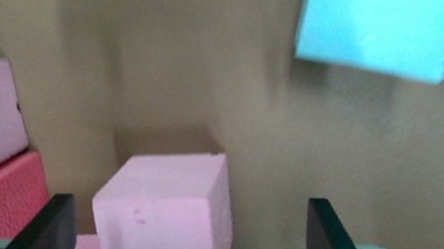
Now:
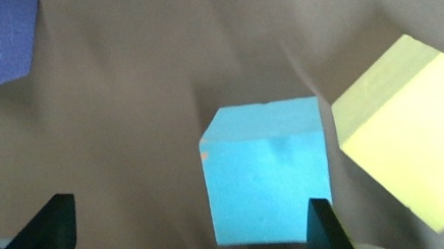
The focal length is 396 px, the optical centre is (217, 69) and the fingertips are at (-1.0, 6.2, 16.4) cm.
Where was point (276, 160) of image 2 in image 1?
out of view
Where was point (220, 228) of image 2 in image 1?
[307, 33]
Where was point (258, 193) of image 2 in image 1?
[372, 6]
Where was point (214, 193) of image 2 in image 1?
out of view
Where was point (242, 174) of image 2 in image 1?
out of view
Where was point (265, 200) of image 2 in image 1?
[376, 16]
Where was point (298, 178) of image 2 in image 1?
out of view
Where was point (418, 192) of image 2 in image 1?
out of view
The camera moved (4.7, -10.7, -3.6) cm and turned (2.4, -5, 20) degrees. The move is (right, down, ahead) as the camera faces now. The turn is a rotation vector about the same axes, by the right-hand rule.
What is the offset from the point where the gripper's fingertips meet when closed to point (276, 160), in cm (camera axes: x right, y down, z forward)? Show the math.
In image 1: out of view, so can't triangulate
Depth by eye ≈ 19.3 cm
Right of the camera = (x - centre x) × depth / focal length = (276 - 217) × 19.3 / 396 = 2.9 cm
Down from the camera = (y - centre y) × depth / focal length = (160 - 69) × 19.3 / 396 = 4.4 cm
Offset = (right, down, depth) - fingertips = (2.9, 4.4, 19.3) - (-1.0, 6.2, 16.4) = (3.9, -1.8, 2.9) cm
Between the fingers? no
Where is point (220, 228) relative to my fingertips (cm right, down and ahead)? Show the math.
In image 1: (307, 33)
Lens distortion: small
Corrected for the turn = (307, 33) rotated by (-2.4, 5, -20) degrees = (328, 14)
Parallax in y = 14 - 228 = -214 px
Pixels from centre = 14 - 69 = -55 px
Depth = (focal length × move down - pixels from centre × move ahead) / parallax = (396 × (-10.7) - (-55) × (-3.6)) / (-214) = (-4237.2 - 198) / (-214) = -4435.2 / (-214) = 20.7 cm
Right of the camera = (x - centre x) × depth / focal length = (220 - 217) × 20.7 / 396 = 0.2 cm
Down from the camera = (y - centre y) × depth / focal length = (228 - 69) × 20.7 / 396 = 8.3 cm
Offset = (right, down, depth) - fingertips = (0.2, 8.3, 20.7) - (-1.0, 6.2, 16.4) = (1.2, 2.1, 4.3) cm
Between the fingers? no
